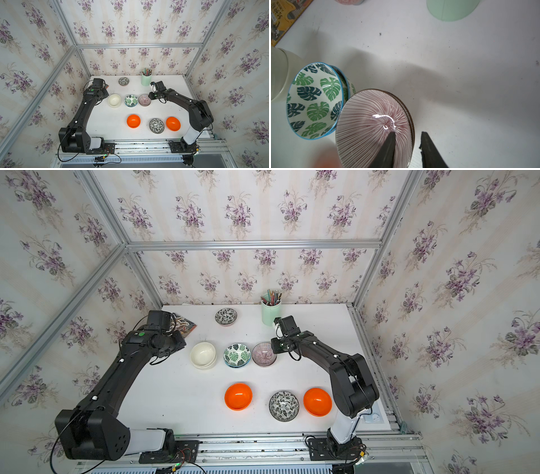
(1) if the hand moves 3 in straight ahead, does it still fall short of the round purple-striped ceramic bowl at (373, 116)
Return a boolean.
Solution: false
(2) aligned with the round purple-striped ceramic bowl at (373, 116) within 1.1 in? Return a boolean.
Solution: false
